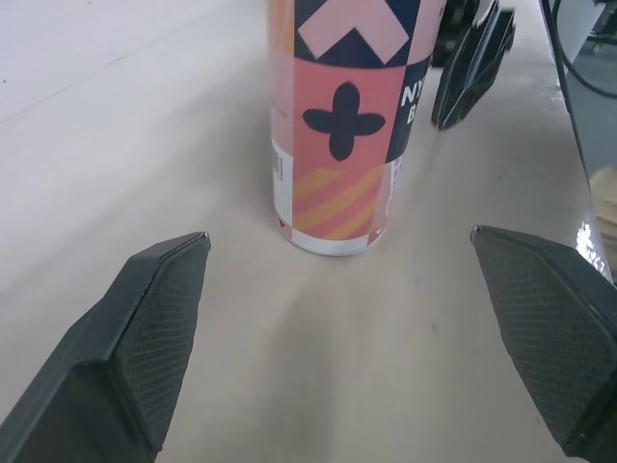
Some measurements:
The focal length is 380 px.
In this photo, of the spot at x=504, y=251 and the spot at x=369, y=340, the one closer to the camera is the spot at x=504, y=251.
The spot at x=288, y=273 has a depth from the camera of 18 centimeters.
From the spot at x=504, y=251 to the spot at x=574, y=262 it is 2 centimeters.
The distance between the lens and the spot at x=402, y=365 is 15 centimeters.
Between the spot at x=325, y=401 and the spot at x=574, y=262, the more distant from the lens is the spot at x=325, y=401.
